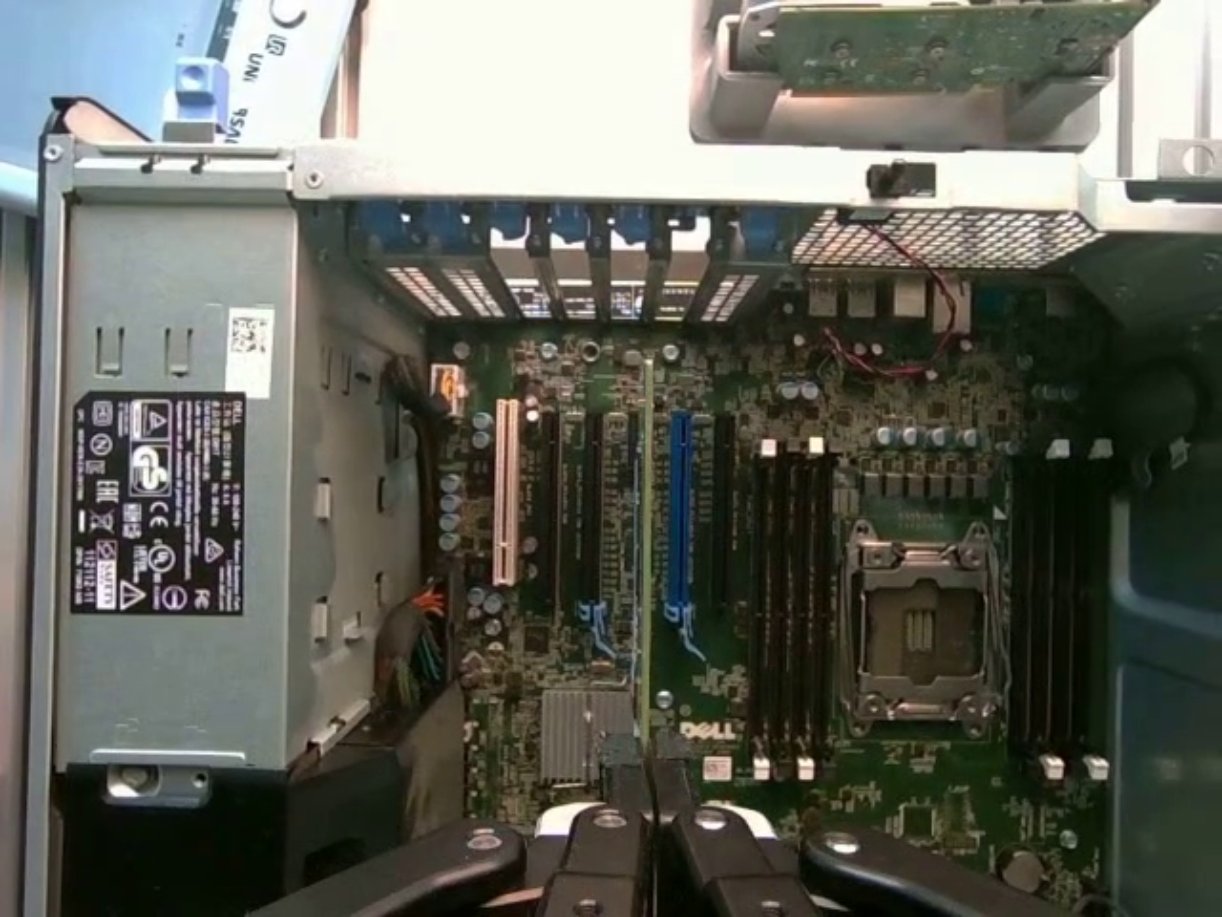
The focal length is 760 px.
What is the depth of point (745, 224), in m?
0.24
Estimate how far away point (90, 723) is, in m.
0.21
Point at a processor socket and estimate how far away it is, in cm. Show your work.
Pixel: (923, 621)
Endpoints: (920, 718), (923, 542)
Span in the image = √((923 - 920)² + (718 - 542)²) = 176 px
Actual span ≈ 8.3 cm
Distance = focal length × actual span / span in the image = 760 × 8.3 / 176 = 35.8 cm
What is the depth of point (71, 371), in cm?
21.4
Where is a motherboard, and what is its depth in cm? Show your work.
Pixel: (795, 539)
Endpoints: (463, 584), (1099, 591)
Span in the image = √((1099 - 463)² + (591 - 584)²) = 636 px
Actual span ≈ 30.4 cm
Distance = focal length × actual span / span in the image = 760 × 30.4 / 636 = 36.3 cm
